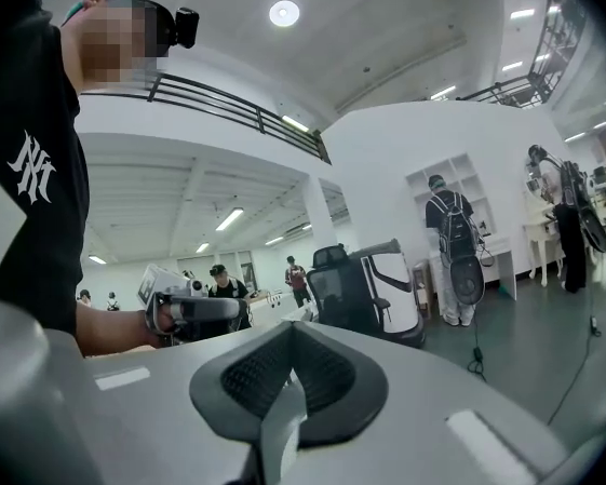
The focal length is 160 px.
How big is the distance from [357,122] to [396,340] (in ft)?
11.079

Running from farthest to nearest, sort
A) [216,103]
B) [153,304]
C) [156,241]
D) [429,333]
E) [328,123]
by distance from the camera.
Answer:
[328,123] → [156,241] → [216,103] → [429,333] → [153,304]

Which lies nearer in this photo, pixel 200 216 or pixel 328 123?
pixel 200 216

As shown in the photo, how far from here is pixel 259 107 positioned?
2114mm

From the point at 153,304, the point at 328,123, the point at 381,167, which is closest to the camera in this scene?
the point at 153,304

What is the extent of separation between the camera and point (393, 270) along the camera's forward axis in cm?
140.2

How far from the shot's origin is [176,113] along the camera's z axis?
1067 mm

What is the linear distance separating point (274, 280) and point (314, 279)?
17.624ft

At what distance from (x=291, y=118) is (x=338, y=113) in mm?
1781

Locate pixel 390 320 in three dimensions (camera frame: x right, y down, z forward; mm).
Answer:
(813, 717, 1344)

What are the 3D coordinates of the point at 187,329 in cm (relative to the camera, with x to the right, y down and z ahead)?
(-17.1, 13.2, 19.5)

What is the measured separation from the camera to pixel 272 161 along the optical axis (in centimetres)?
182.9

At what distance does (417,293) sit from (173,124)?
3.152 metres

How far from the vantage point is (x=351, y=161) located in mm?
2762

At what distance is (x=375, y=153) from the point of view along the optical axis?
244.7cm

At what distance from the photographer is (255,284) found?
653.8 centimetres

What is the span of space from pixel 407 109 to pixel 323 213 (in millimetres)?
2272

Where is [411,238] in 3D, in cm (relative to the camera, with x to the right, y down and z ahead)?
(164.3, -6.1, 225.4)

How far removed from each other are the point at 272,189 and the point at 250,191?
17.08 inches

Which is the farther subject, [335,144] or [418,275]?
[335,144]

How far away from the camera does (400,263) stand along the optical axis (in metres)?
1.419

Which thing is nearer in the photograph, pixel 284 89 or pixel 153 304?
pixel 153 304

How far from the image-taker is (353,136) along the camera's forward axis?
264.7cm
